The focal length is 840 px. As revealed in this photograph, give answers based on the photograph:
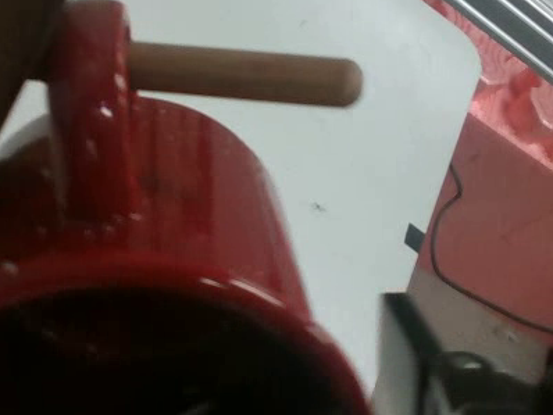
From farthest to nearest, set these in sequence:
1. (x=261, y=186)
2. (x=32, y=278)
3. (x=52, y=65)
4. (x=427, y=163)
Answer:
(x=427, y=163)
(x=261, y=186)
(x=52, y=65)
(x=32, y=278)

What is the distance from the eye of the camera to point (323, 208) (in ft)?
1.762

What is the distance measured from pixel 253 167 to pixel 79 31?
0.205 ft

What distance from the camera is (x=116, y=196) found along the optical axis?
0.470 feet

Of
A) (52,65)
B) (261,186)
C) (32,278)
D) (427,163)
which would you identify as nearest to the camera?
(32,278)

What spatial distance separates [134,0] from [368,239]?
21.6 centimetres

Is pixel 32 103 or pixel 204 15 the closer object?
pixel 32 103

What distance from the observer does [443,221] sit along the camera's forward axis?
1.208 m

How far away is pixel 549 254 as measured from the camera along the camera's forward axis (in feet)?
3.915

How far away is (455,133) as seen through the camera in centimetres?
62.6

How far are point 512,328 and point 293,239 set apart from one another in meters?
0.935

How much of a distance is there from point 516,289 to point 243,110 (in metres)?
0.848

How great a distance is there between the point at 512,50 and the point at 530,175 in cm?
23.3

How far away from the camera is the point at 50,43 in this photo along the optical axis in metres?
0.146

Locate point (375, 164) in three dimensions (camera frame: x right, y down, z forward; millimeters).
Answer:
(67, -29, 576)

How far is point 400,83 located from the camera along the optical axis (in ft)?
2.039

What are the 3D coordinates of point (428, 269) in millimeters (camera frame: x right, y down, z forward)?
(234, 96, 1323)

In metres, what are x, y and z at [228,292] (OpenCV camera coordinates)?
(-0.008, 0.014, 0.140)

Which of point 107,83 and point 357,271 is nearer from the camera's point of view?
point 107,83

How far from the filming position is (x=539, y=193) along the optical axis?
3.626 feet

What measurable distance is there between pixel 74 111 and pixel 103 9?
0.023 metres

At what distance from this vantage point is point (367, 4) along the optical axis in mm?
641

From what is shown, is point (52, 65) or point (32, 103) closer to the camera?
point (52, 65)
